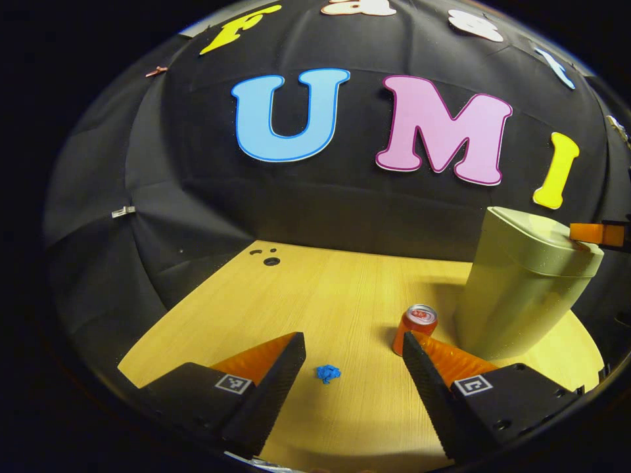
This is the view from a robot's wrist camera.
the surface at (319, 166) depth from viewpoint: 0.546 metres
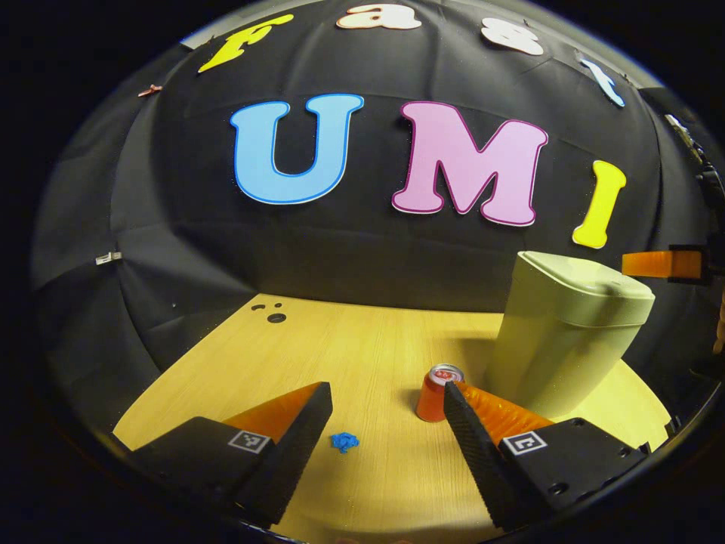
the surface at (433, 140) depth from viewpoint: 0.437 metres
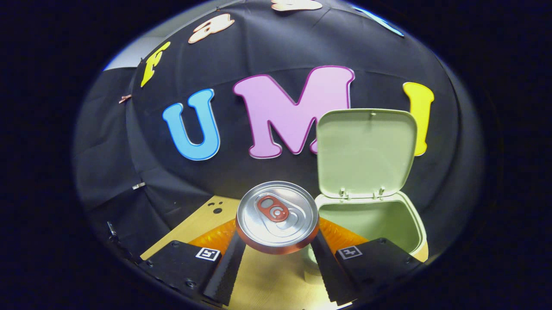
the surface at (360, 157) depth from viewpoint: 0.210 metres
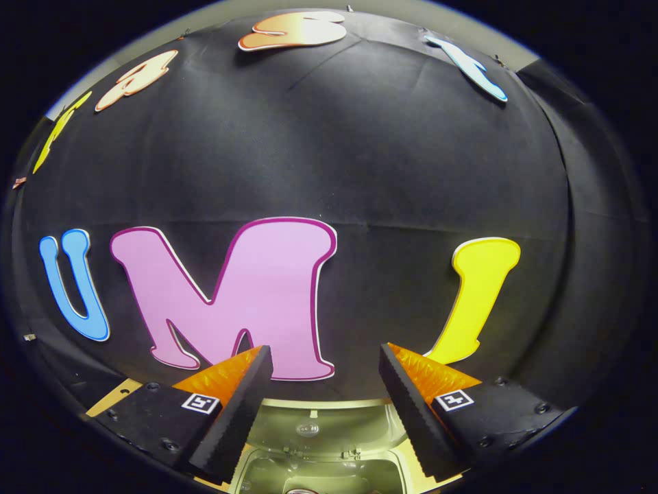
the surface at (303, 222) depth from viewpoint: 0.243 metres
